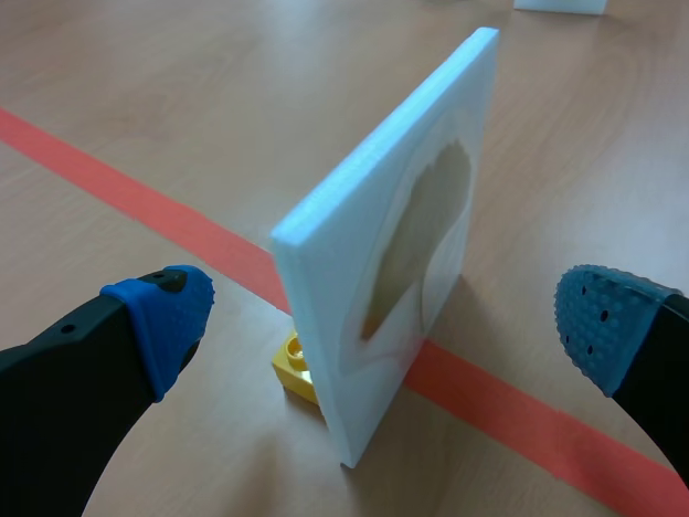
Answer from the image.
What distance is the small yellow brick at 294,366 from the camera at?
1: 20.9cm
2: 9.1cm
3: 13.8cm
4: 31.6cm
3
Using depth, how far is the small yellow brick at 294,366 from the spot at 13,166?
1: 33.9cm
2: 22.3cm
2
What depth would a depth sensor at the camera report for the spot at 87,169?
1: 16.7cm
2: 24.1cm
2
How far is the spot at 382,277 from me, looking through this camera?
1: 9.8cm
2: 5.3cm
1
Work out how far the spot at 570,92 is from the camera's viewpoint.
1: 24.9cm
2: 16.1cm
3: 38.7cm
1
